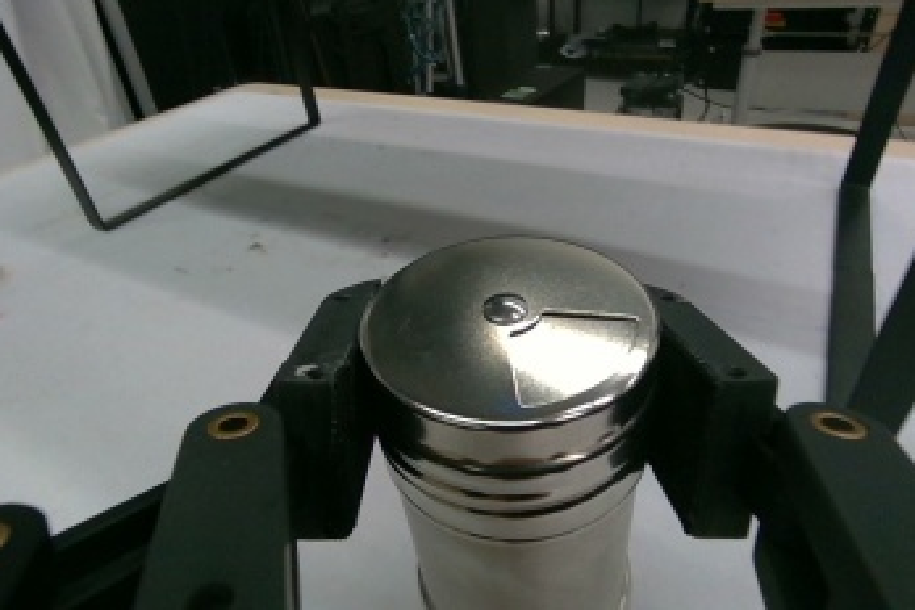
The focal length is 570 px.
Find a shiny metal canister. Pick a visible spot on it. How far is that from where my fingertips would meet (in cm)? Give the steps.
Where the fingertips would meet: pixel (491, 326), depth ≈ 11.2 cm
Shiny metal canister: pixel (511, 335), depth ≈ 7.9 cm
Ahead = object depth - fingertip depth = 7.9 - 11.2 = -3.3 cm
Right of the fingertips ≈ 0.0 cm
Down from the fingertips ≈ -0.1 cm
Total distance = √(ahead² + right² + down²) = √((-3.3)² + 0.0² + (-0.1)²) = 3.3 cm
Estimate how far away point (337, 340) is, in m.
0.083
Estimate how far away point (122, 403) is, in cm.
23.0
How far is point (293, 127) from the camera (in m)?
0.501
